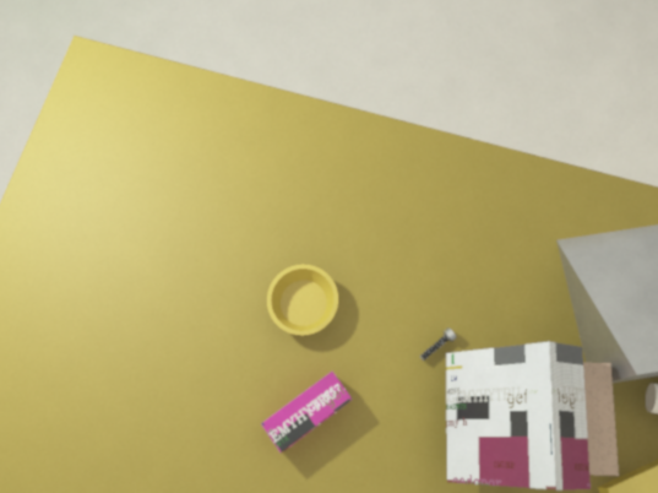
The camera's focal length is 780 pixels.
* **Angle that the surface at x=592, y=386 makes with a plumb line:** 90°
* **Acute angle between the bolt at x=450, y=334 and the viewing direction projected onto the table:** 56°
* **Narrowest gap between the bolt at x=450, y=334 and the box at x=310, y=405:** 3.4 inches
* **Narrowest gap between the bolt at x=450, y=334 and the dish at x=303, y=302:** 4.0 inches
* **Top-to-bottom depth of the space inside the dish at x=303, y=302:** 0.8 inches
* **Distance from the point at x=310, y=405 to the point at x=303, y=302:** 4.6 inches
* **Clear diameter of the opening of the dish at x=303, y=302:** 2.7 inches
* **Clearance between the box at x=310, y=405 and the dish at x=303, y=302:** 1.8 inches
